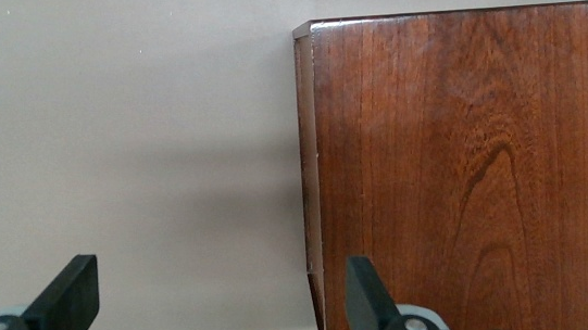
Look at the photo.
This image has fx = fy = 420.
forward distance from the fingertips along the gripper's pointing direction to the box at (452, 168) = 19.2 centimeters
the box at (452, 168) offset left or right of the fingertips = 18.3 centimeters to the right
